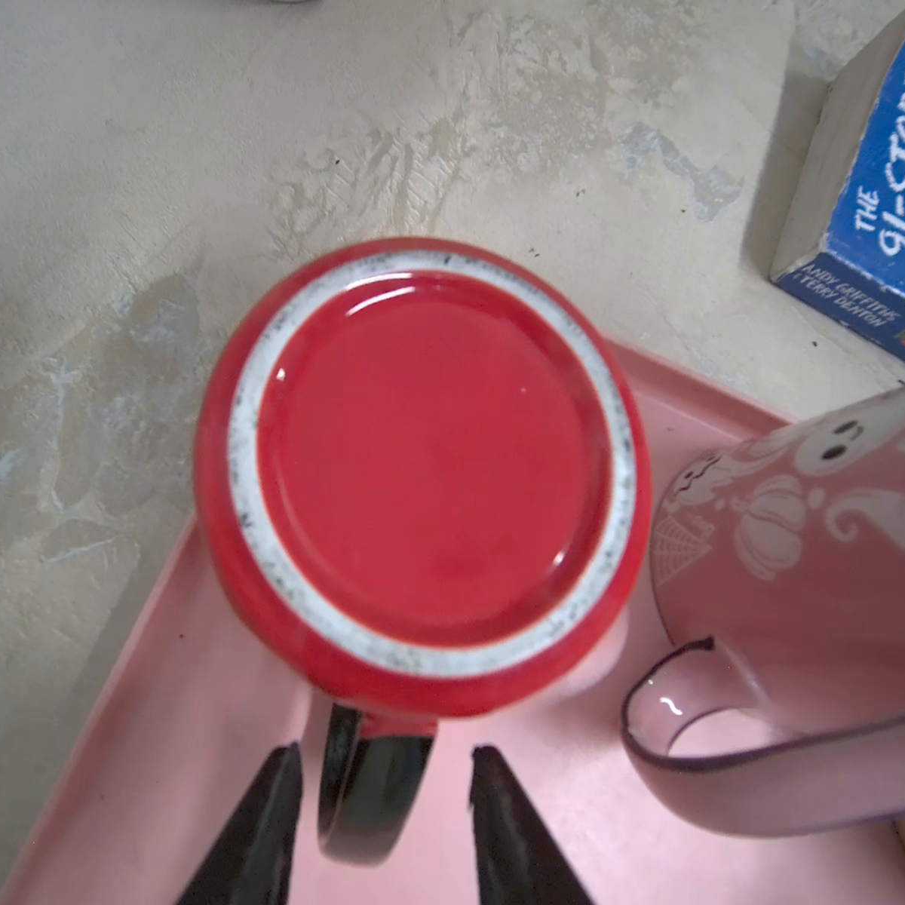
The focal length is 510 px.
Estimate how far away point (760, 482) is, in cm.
13.3
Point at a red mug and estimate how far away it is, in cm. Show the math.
Pixel: (423, 482)
Opposite edges: (334, 253), (508, 703)
Size in the image = sqrt((508 - 334)^2 + (703 - 253)^2) = 482 px
True size: about 7.7 cm
Depth = focal length * true size / size in the image = 510 * 7.7 / 482 = 8.1 cm
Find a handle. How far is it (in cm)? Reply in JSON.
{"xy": [774, 789], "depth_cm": 10.0}
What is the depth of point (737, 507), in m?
0.138
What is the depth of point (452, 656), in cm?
7.6
